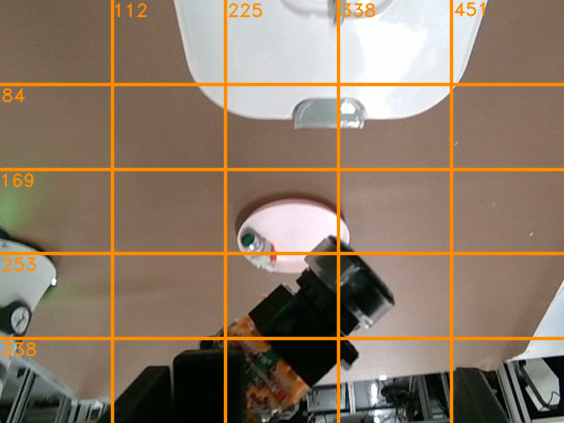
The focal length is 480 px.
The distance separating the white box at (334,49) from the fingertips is 11.5 inches.
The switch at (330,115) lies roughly 11.9 inches from the fingertips.
